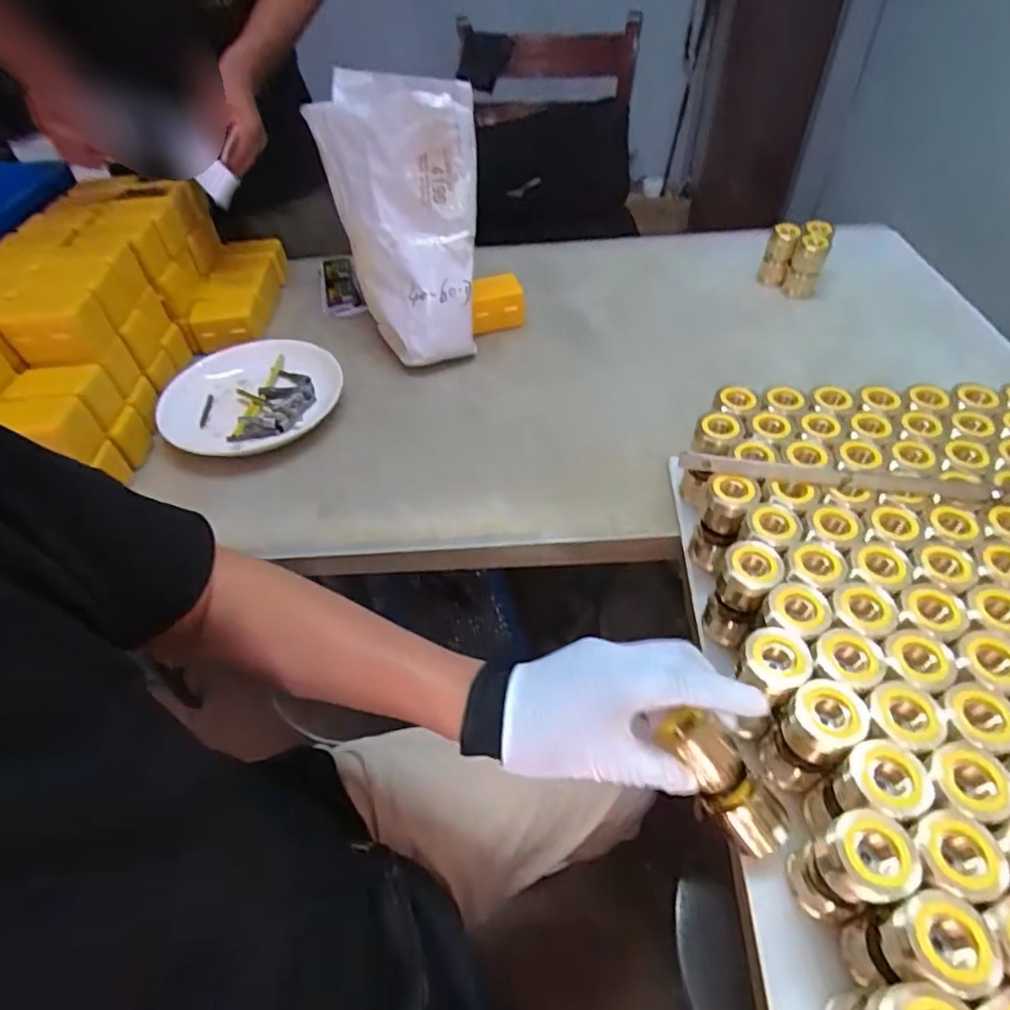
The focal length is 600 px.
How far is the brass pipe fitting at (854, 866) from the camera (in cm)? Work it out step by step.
Edge pixels: (791, 886), (913, 843)
Real size ~ 7.4 cm
Size in pixels = sqrt((913 - 791)**2 + (886 - 843)**2) = 129 px
Depth = focal length * real size / size in pixels = 600 * 7.4 / 129 = 34.4 cm
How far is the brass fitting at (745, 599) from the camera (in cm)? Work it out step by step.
Edge pixels: (767, 544), (707, 636)
Real size ~ 8.4 cm
Size in pixels = sqrt((767 - 707)**2 + (636 - 544)**2) = 110 px
Depth = focal length * real size / size in pixels = 600 * 8.4 / 110 = 45.8 cm
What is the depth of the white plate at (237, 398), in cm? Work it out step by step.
Edge pixels: (154, 420), (344, 378)
Real size ~ 22.9 cm
Size in pixels = sqrt((344 - 154)**2 + (420 - 378)**2) = 195 px
Depth = focal length * real size / size in pixels = 600 * 22.9 / 195 = 70.5 cm
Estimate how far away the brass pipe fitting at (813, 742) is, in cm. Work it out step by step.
Edge pixels: (766, 778), (854, 692)
Real size ~ 8.1 cm
Size in pixels = sqrt((854 - 766)**2 + (778 - 692)**2) = 123 px
Depth = focal length * real size / size in pixels = 600 * 8.1 / 123 = 39.5 cm
